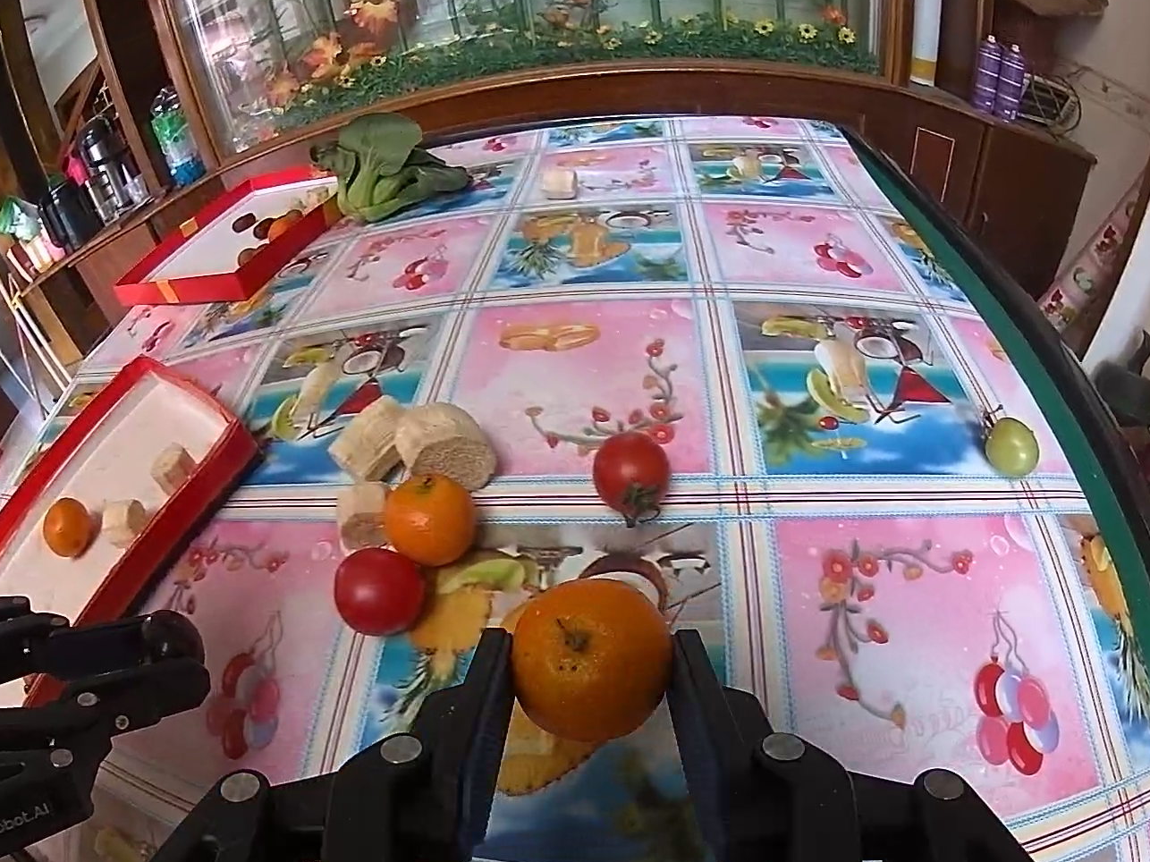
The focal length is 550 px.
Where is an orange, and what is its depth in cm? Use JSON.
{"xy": [589, 644], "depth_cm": 10.2}
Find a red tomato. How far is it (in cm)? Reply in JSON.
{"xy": [381, 587], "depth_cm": 17.4}
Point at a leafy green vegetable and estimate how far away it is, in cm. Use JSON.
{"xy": [385, 175], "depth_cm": 40.5}
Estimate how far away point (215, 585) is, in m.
0.211
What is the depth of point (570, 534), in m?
0.210
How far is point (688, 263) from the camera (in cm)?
32.2
